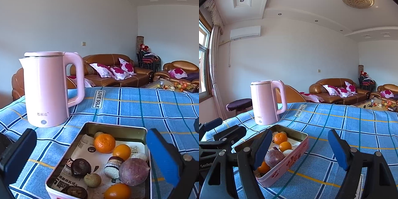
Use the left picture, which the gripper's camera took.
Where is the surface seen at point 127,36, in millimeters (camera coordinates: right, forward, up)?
(927, 3834, 1980)

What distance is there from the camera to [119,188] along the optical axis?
0.540 ft

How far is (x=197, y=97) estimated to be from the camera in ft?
1.538

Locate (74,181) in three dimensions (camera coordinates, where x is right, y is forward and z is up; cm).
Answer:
(-4.1, 20.1, -14.7)

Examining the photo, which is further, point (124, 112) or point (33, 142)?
point (124, 112)

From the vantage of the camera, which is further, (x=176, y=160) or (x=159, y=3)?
(x=159, y=3)

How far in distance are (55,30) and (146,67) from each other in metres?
2.857

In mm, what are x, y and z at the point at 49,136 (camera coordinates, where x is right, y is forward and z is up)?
(-128, 316, -97)

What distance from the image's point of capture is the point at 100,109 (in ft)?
1.495

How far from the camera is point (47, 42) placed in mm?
2106

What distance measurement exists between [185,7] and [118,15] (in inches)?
92.15

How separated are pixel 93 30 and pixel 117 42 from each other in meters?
0.979

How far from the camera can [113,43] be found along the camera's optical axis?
3.396m

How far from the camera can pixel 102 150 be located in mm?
261

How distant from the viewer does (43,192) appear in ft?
0.550

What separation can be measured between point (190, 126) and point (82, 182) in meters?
0.366

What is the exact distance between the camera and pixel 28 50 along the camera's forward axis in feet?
6.231

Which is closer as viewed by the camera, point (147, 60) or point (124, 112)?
point (124, 112)

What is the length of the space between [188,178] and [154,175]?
19.9 centimetres

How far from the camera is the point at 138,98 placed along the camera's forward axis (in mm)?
487

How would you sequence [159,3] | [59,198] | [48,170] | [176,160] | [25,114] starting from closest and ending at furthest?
1. [176,160]
2. [59,198]
3. [48,170]
4. [25,114]
5. [159,3]

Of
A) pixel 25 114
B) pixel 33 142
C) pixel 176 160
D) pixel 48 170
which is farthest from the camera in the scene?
pixel 25 114

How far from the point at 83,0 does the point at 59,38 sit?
3.800 feet
